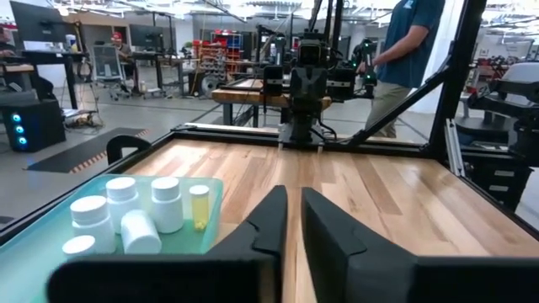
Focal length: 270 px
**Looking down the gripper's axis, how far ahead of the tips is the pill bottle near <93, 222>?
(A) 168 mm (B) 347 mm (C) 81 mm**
A

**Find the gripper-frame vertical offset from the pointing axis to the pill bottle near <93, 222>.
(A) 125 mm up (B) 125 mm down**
B

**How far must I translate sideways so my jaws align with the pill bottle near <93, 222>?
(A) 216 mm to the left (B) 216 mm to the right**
A

